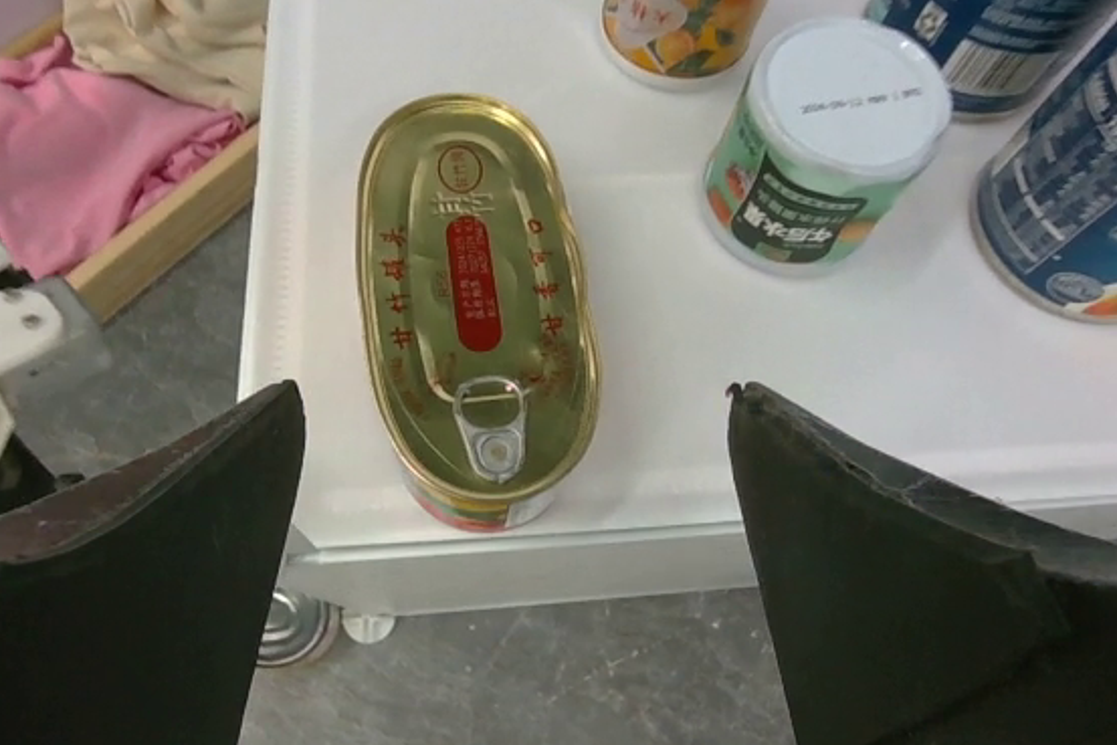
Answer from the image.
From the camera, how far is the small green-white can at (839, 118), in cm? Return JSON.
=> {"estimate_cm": 24.9}
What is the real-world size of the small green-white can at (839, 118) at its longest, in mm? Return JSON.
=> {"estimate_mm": 91}
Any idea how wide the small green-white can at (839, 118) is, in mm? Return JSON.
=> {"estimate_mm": 57}
